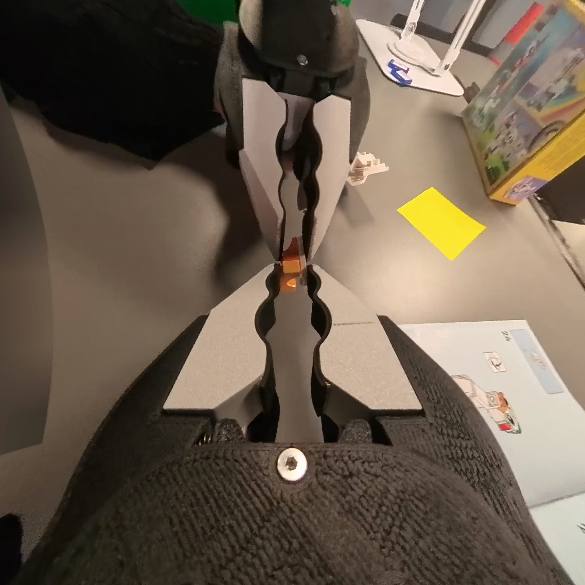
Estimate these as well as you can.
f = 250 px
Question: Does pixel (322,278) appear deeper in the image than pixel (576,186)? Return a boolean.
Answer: False

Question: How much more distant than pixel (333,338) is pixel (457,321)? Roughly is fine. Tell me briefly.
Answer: By about 0.14 m.

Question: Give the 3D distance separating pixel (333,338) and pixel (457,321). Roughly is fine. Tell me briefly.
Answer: roughly 0.19 m

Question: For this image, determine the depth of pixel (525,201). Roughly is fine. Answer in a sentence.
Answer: That's 0.34 m.

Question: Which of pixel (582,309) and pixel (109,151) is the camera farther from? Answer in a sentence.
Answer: Pixel (582,309) is further away.

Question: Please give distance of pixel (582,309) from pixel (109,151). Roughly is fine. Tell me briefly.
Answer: Straight line: 0.49 m.

